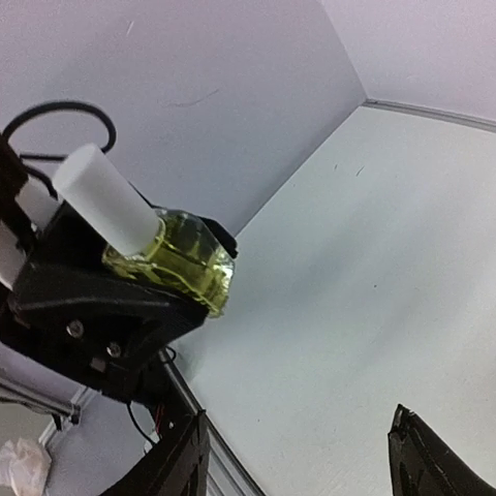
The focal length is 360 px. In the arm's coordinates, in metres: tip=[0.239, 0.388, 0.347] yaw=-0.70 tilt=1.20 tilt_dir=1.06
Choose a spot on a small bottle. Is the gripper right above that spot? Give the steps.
Small bottle: pixel (161, 247)
Spot straight below the gripper: (437, 466)
Error right in the picture ≈ -0.024 m
Error up in the picture ≈ 0.043 m
Picture right, in the arm's axes = (cos(yaw), sin(yaw)) = (cos(-0.70), sin(-0.70)) = (0.765, -0.644)
Picture up, in the arm's axes = (-sin(yaw), cos(yaw)) = (0.644, 0.765)
Move = error right · picture right + error up · picture up = -0.024 · (0.765, -0.644) + 0.043 · (0.644, 0.765) = (0.009, 0.048) m
Target = tip + move = (0.239, 0.388) + (0.009, 0.048) = (0.248, 0.436) m
Length of the move = √(0.009² + 0.048²) = 0.049 m
Lined up (within 0.02 m)? 0.049 ≥ 0.02, so no
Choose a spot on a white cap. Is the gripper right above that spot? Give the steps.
White cap: pixel (88, 181)
Spot straight below the gripper: (437, 466)
Error right in the picture ≈ -0.024 m
Error up in the picture ≈ 0.043 m
Picture right, in the arm's axes = (cos(yaw), sin(yaw)) = (cos(-0.70), sin(-0.70)) = (0.765, -0.644)
Picture up, in the arm's axes = (-sin(yaw), cos(yaw)) = (0.644, 0.765)
Move = error right · picture right + error up · picture up = -0.024 · (0.765, -0.644) + 0.043 · (0.644, 0.765) = (0.009, 0.048) m
Target = tip + move = (0.239, 0.388) + (0.009, 0.048) = (0.248, 0.436) m
Length of the move = √(0.009² + 0.048²) = 0.049 m
Lined up (within 0.02 m)? 0.049 ≥ 0.02, so no
